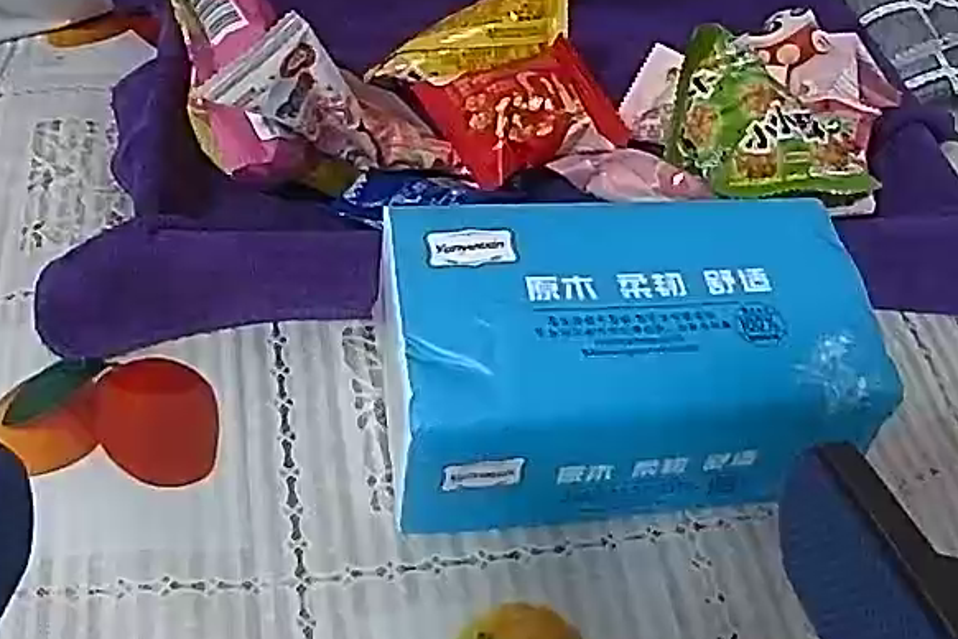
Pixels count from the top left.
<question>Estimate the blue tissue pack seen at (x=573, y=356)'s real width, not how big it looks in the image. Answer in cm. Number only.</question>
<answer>9.7</answer>
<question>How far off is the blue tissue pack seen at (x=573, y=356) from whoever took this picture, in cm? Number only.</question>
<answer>27.8</answer>
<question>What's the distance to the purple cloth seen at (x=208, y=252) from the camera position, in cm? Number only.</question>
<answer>33.4</answer>
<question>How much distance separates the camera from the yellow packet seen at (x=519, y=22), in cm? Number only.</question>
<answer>41.6</answer>
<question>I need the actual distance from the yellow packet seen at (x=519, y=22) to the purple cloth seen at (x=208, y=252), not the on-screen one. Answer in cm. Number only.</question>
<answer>16.6</answer>
